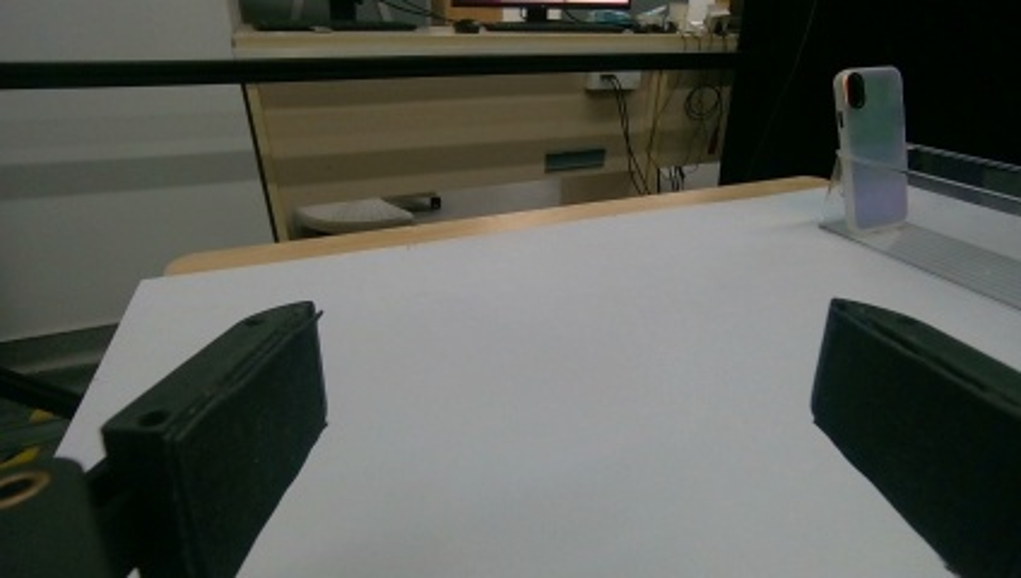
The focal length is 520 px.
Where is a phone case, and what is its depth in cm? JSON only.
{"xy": [865, 87], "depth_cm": 46.6}
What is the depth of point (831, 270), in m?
0.418
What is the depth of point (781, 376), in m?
0.293
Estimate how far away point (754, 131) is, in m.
1.506
